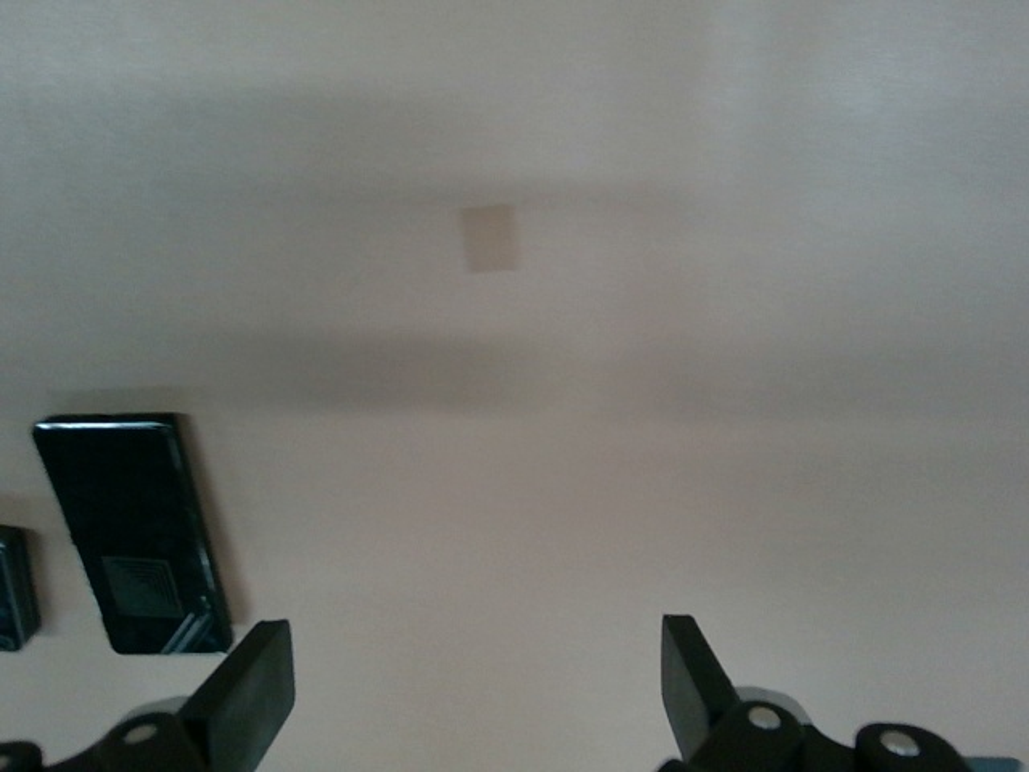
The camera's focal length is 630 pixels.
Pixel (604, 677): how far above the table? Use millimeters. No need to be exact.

approximately 0 mm

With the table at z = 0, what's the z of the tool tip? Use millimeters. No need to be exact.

approximately 163 mm

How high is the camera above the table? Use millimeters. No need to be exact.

approximately 285 mm

